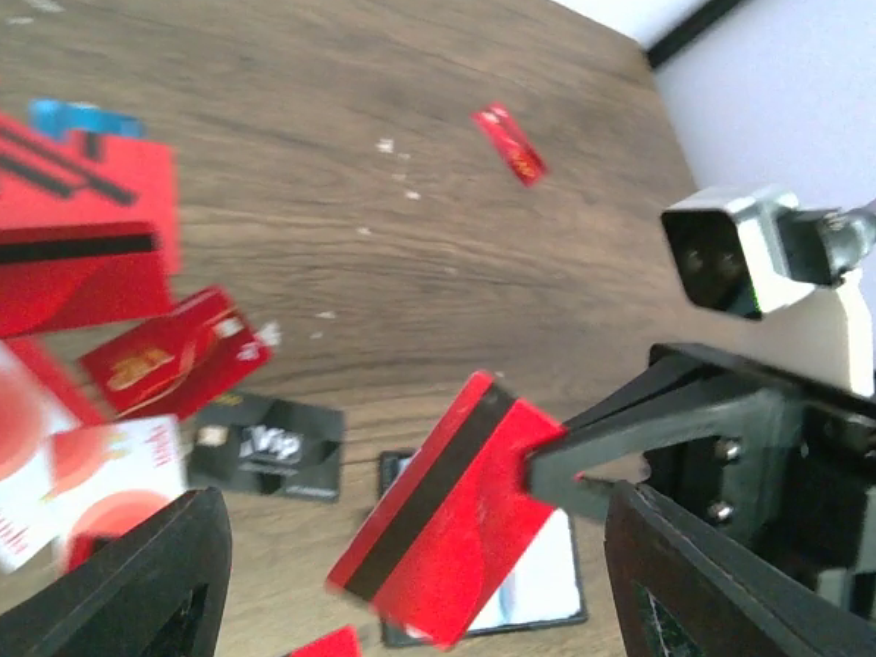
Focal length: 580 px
- If depth is the z coordinate along the optical axis, pointing away from the lens, is the depth of the red credit card at [440, 541] lower than that of the thin black card at [257, 445]?
- Yes
- A vertical partition drawn in the image halfway between the thin black card at [257, 445] and the red credit card at [440, 541] splits the picture in two. Which part holds the thin black card at [257, 445]: left or right?
- Left
- Moving at the same steady speed straight from the camera, which could the gripper reach last, the red credit card at [440, 541] or the thin black card at [257, 445]?
- The thin black card
- A tool is carried from the thin black card at [257, 445] straight over to the red credit card at [440, 541]. Does it head right or left in the picture?
- Right
